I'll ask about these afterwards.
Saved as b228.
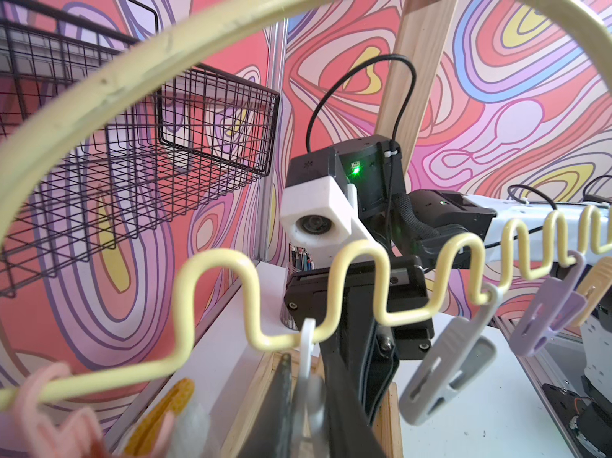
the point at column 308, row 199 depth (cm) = 14
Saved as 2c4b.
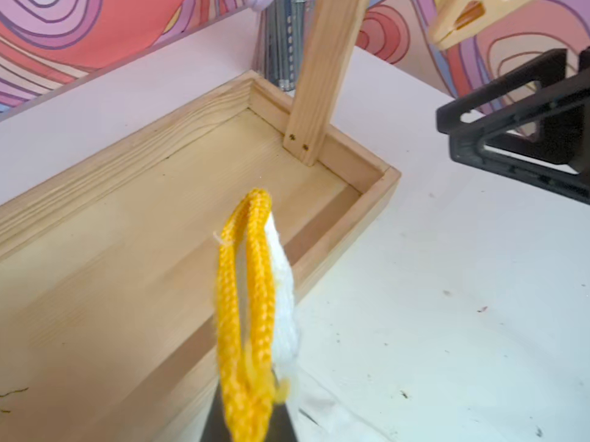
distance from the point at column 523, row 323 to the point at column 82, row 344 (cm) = 42
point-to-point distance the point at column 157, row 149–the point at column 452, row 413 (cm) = 37
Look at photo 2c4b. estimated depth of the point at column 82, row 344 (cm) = 35
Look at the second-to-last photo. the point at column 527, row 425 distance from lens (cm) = 47
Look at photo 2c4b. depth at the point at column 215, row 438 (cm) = 8
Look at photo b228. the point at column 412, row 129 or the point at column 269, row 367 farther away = point at column 269, row 367
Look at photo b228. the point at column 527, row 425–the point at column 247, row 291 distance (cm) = 66
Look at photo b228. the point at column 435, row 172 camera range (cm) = 64
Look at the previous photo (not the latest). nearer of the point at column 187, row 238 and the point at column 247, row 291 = point at column 247, row 291
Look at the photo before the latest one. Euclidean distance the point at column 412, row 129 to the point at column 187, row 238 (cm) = 42
